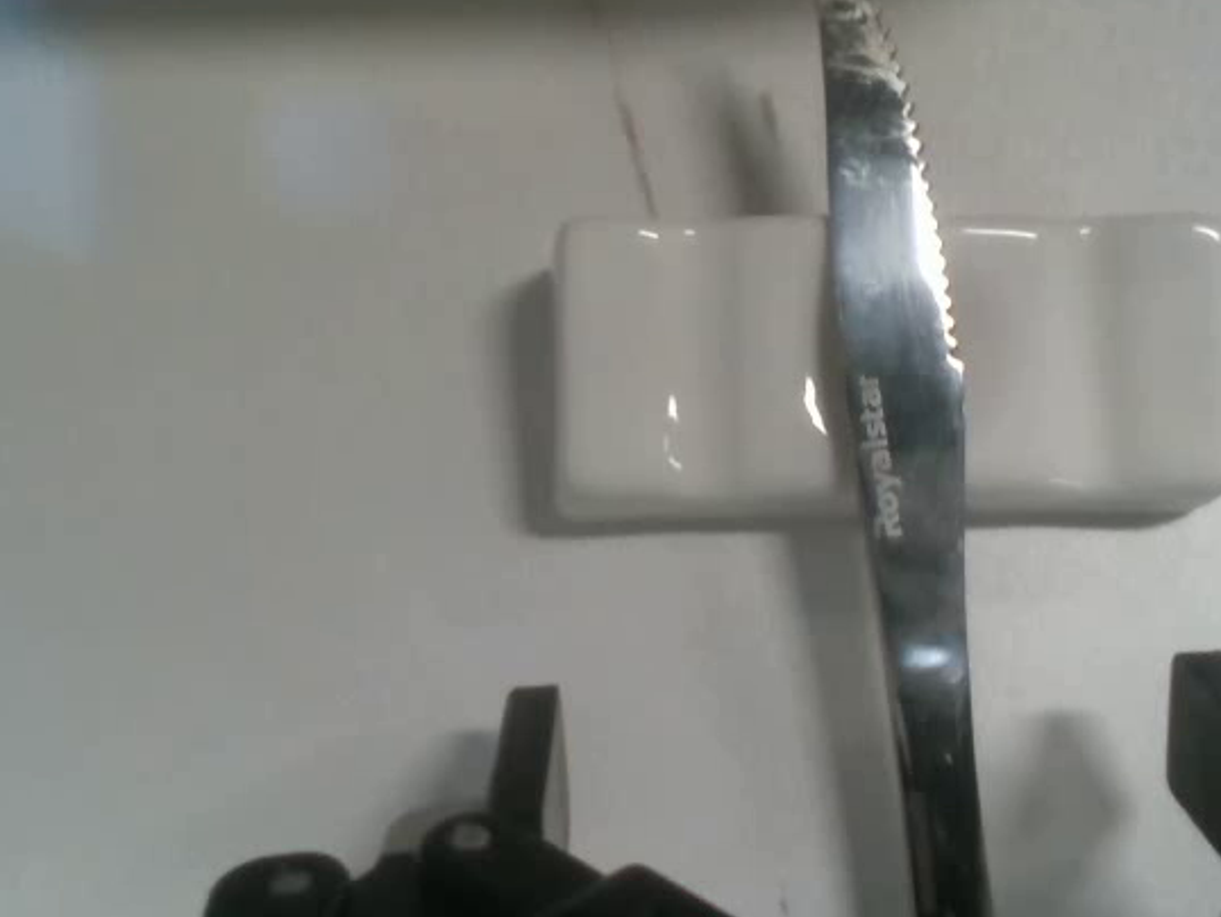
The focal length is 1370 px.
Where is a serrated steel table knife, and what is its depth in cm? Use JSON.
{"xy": [888, 271], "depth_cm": 20.3}
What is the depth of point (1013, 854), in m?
0.205
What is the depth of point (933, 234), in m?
0.204
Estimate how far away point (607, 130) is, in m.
0.234
